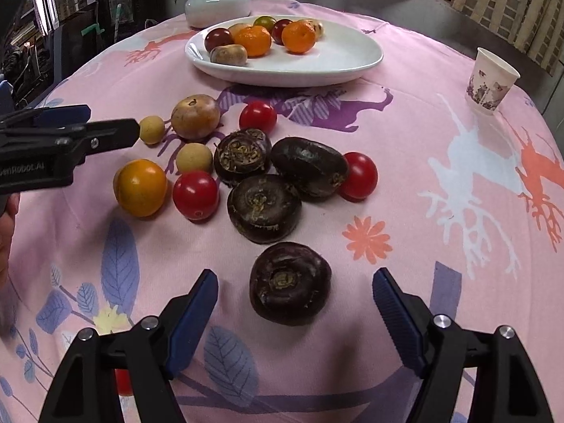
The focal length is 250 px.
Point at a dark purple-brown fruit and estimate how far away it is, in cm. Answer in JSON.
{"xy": [290, 283], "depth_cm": 11.6}
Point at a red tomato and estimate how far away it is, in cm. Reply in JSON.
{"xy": [196, 193], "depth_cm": 13.6}
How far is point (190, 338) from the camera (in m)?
0.077
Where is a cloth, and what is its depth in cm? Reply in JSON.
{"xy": [472, 216], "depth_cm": 16.2}
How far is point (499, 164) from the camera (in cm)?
19.9
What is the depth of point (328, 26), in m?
0.323
